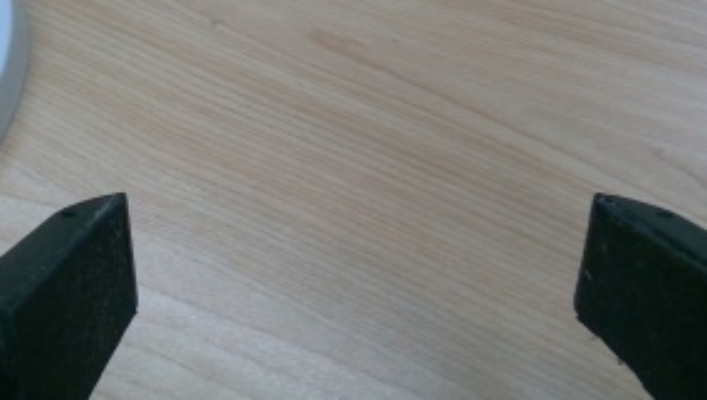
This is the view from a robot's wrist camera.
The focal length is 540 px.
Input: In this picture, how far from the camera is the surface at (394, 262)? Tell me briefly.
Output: Looking through the camera, the surface at (394, 262) is about 15 centimeters away.
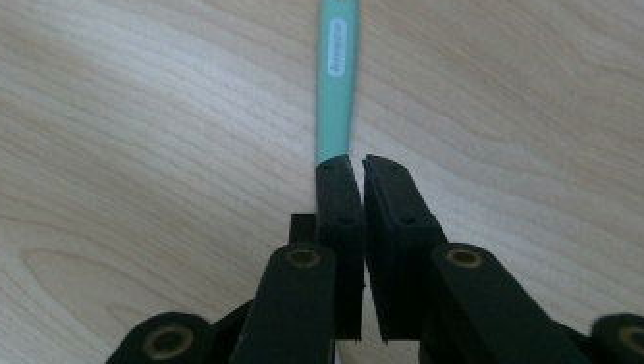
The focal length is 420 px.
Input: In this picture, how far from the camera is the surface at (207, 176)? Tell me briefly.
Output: Looking through the camera, the surface at (207, 176) is about 16 centimeters away.
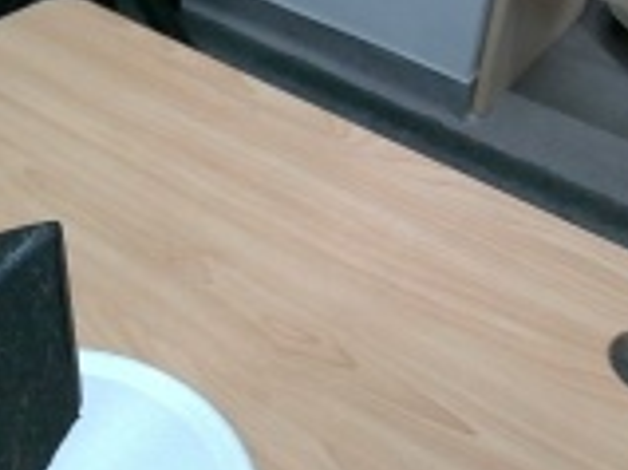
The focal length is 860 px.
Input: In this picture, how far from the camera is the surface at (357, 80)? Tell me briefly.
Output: Looking through the camera, the surface at (357, 80) is about 180 centimeters away.
